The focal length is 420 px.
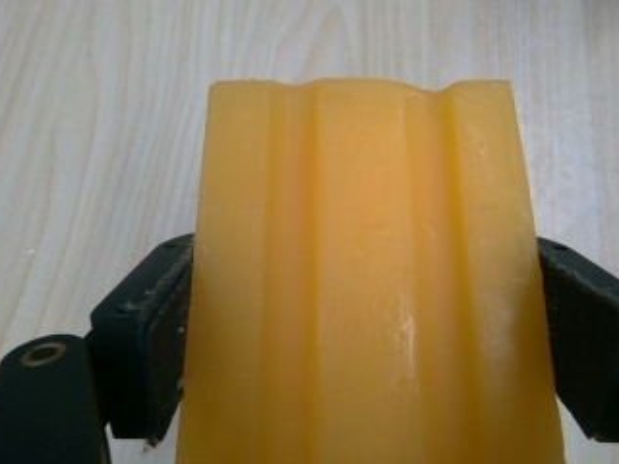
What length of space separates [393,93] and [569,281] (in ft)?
0.164

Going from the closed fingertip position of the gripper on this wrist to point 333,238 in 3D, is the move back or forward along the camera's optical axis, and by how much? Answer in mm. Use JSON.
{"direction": "back", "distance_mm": 32}

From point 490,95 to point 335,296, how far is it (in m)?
0.054

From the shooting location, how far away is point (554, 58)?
212mm

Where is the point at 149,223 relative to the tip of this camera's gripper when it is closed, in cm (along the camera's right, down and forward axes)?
(-9.0, -1.1, 9.2)

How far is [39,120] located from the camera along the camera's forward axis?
22.5cm

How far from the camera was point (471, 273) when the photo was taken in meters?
0.079

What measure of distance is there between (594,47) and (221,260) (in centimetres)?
23.5

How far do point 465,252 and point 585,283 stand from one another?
0.067ft

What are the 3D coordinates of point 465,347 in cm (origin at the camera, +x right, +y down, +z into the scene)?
(2.8, 2.1, 7.6)

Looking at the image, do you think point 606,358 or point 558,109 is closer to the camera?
point 606,358

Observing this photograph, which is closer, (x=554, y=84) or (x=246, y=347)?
(x=246, y=347)

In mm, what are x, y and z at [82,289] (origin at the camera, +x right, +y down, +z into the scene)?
(-106, 27, 197)

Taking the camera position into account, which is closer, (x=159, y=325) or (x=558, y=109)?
(x=159, y=325)

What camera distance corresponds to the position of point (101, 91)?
0.227 m

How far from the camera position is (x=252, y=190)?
8.4cm

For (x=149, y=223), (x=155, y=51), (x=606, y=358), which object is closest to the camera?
(x=606, y=358)

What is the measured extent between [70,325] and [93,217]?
5.2 centimetres

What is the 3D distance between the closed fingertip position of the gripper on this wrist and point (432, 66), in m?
0.148

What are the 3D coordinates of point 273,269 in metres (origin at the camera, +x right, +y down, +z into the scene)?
(-0.007, 0.007, 0.080)

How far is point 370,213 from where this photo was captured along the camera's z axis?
82 millimetres

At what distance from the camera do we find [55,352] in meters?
0.066

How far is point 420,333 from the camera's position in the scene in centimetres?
7.6

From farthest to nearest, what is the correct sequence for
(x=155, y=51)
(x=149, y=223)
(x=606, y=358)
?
(x=155, y=51)
(x=149, y=223)
(x=606, y=358)

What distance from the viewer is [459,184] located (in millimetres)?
83

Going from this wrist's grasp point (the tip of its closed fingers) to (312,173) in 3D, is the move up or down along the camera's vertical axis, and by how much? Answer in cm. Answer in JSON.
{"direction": "up", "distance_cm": 1.8}
